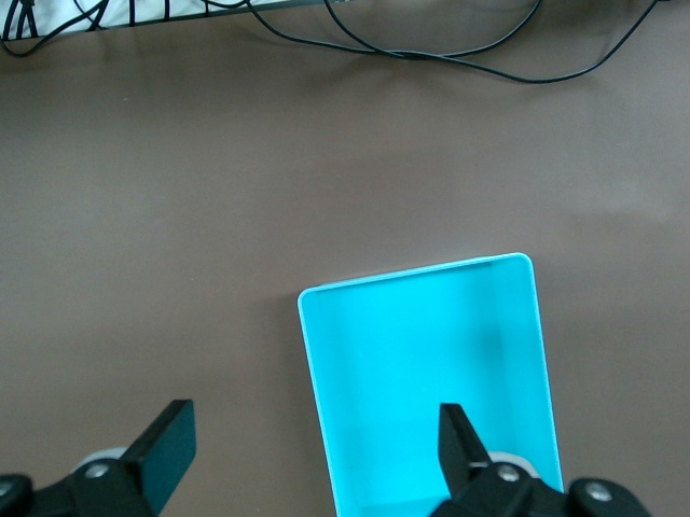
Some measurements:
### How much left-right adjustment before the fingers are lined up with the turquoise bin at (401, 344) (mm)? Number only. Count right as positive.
82

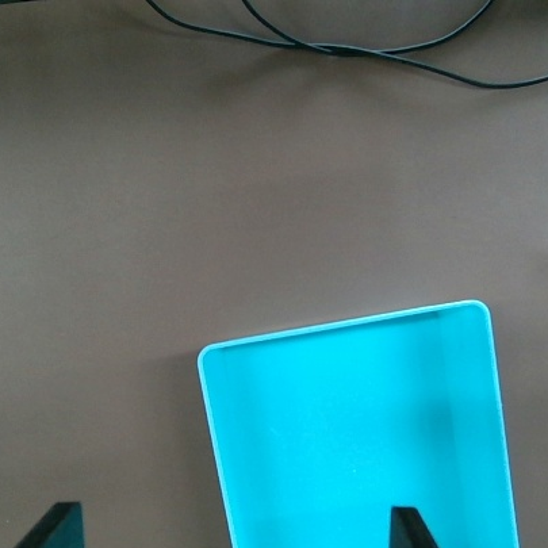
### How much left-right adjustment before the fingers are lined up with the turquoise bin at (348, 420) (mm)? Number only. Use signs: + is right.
88

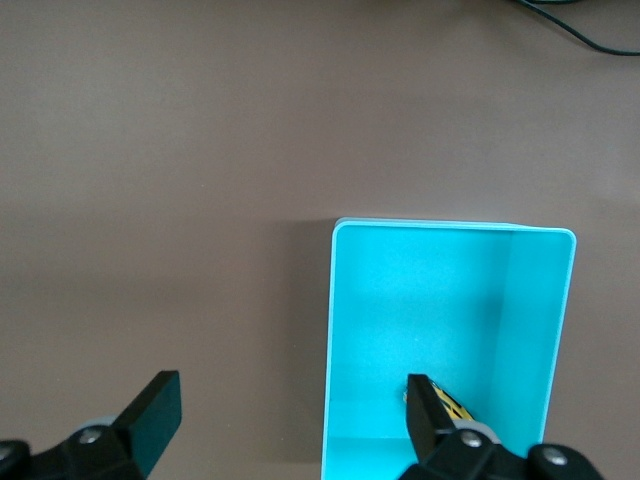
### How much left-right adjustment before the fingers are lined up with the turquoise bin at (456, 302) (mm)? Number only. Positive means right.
182

